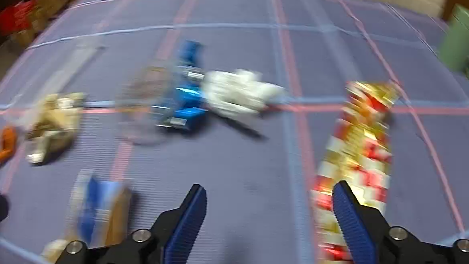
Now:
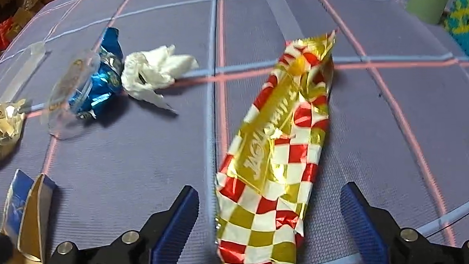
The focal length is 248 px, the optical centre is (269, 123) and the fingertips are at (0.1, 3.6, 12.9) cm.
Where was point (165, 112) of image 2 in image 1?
[250, 132]
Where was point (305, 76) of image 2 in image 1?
[370, 117]
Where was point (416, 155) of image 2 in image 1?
[444, 185]
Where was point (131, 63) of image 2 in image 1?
[221, 82]
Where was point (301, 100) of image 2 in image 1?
[367, 136]
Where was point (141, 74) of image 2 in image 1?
[235, 95]
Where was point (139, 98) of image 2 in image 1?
[227, 117]
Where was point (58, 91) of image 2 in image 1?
[128, 93]
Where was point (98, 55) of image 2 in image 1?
[178, 67]
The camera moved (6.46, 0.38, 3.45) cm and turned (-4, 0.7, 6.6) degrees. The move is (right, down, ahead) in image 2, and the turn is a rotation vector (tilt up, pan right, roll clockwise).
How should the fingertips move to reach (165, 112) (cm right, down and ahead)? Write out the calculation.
Same point in image 1: (250, 132)
Lens distortion: too large to triangulate
Depth ≈ 18.6 cm
Right of the camera ≈ -8.3 cm
Down from the camera ≈ -0.8 cm
Offset = (right, down, depth) − fingertips = (-8.3, -0.8, 18.6) − (0.1, 3.6, 12.9) = (-8.4, -4.4, 5.7) cm
Between the fingers? no
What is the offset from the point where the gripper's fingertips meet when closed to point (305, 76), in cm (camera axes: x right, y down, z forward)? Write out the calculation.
Same point in image 1: (370, 117)
Lens distortion: too large to triangulate
Depth ≈ 18.8 cm
Right of the camera = (x − centre x) × depth ÷ focal length = (305 − 269) × 18.8 ÷ 248 = 2.7 cm
Down from the camera = (y − centre y) × depth ÷ focal length = (76 − 123) × 18.8 ÷ 248 = -3.6 cm
Offset = (right, down, depth) − fingertips = (2.7, -3.6, 18.8) − (0.1, 3.6, 12.9) = (2.6, -7.2, 5.9) cm
Between the fingers? no
